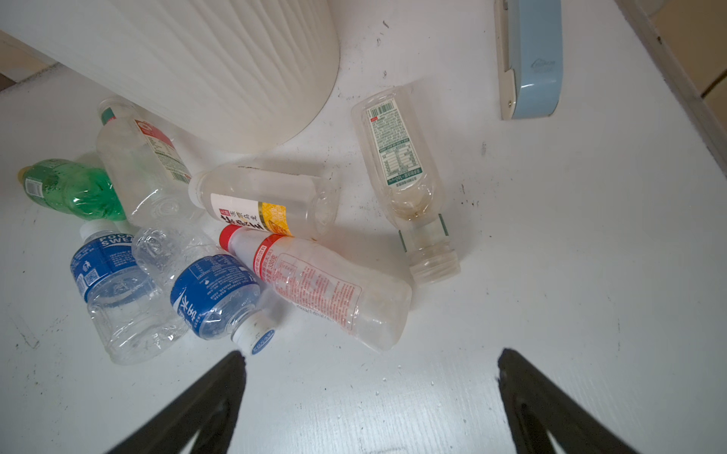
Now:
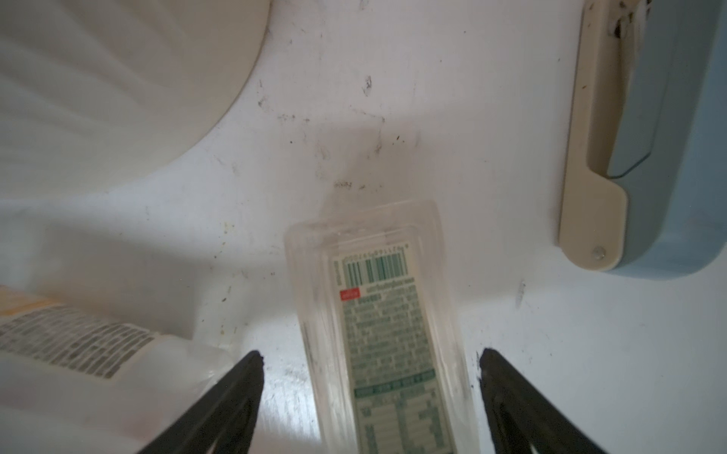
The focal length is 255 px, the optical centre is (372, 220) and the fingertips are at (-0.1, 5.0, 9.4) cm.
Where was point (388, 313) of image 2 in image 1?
[388, 121]
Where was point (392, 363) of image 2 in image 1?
[391, 138]
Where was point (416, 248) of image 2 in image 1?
[396, 100]
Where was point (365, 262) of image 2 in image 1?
[378, 108]
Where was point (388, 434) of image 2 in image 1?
[393, 162]
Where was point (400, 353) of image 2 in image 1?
[394, 134]
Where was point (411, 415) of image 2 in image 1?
[401, 154]
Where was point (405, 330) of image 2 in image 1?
[395, 126]
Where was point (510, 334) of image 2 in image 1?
[481, 172]
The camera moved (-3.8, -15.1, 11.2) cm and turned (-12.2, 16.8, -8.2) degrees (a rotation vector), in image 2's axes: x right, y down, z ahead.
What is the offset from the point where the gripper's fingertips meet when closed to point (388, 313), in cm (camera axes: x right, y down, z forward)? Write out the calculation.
In image 1: (388, 121)
Lens distortion: small, but non-square pixels can throw off triangulation
Depth ≈ 8.0 cm
Right of the camera ≈ 0.5 cm
Down from the camera ≈ 2.7 cm
Offset = (right, down, depth) − fingertips = (0.5, 2.7, 8.0) − (-0.1, 5.0, 9.4) = (0.6, -2.3, -1.4) cm
Between the fingers? no
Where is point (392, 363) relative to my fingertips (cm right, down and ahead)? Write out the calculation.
In image 1: (391, 138)
Lens distortion: small
Corrected for the turn = (391, 138) rotated by (12.2, -16.8, 8.2) degrees = (331, 69)
Disparity in y = 69 − 363 = -294 px
Pixels from centre = 69 − 220 = -151 px
Depth = (focal length × move down − pixels from centre × move ahead) / disparity = (255 × (-15.1) − (-151) × 11.2) / (-294) = (-3850.5 − (-1691.2)) / (-294) = -2159.3 / (-294) = 7.3 cm
Right of the camera ≈ 0.6 cm
Down from the camera ≈ 3.9 cm
Offset = (right, down, depth) − fingertips = (0.6, 3.9, 7.3) − (-0.1, 5.0, 9.4) = (0.7, -1.1, -2.1) cm
Between the fingers? no
